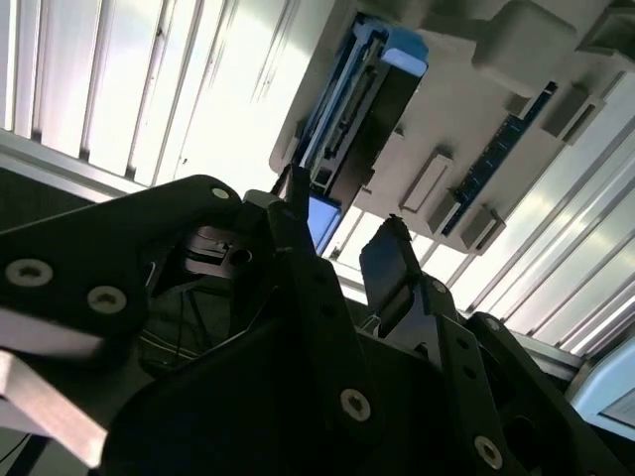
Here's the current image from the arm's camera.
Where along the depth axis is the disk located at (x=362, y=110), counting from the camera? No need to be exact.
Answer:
158 millimetres
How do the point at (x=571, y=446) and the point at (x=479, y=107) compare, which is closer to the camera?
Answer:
the point at (x=571, y=446)
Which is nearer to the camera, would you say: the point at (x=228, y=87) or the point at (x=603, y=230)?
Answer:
the point at (x=228, y=87)
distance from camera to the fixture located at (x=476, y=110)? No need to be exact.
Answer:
300 millimetres
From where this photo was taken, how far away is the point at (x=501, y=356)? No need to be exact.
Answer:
105 millimetres
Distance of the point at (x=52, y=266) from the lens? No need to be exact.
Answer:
64 millimetres
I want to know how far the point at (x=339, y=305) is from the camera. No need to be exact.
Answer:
83 millimetres
